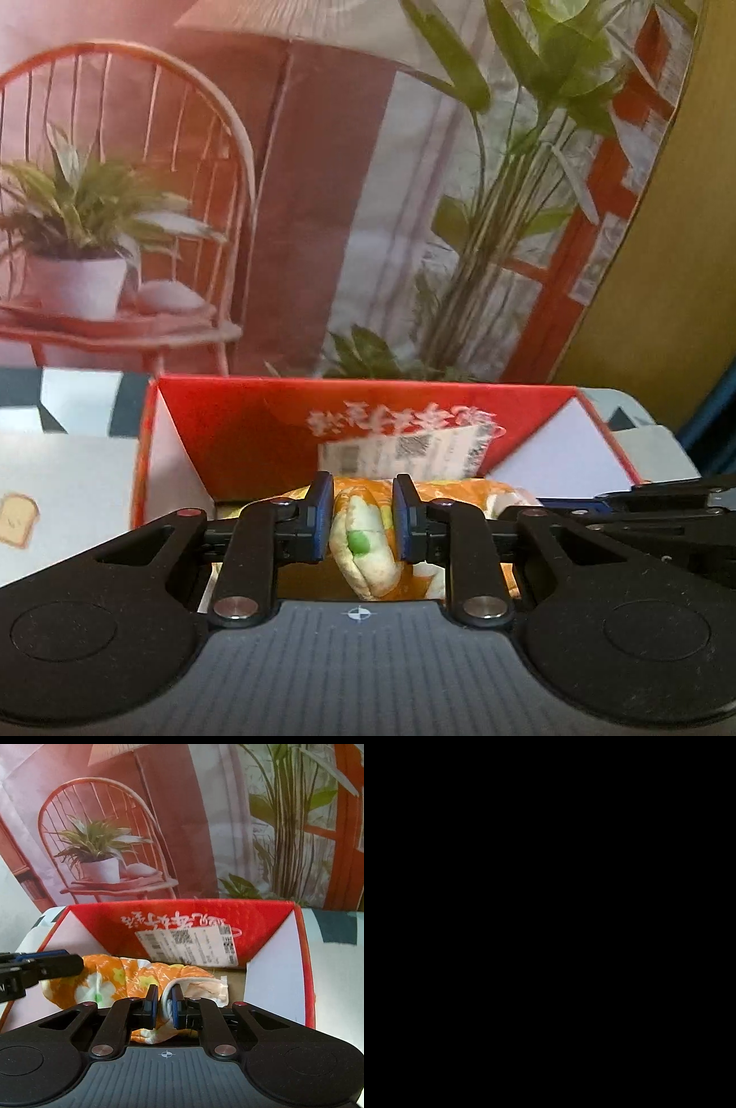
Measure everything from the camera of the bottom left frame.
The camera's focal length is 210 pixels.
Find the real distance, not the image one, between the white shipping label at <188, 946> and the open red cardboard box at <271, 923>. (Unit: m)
0.114 metres.
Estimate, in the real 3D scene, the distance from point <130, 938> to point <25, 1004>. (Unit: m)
0.180 metres.
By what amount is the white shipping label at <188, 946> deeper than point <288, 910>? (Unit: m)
0.079 metres.
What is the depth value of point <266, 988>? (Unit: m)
0.203 metres.
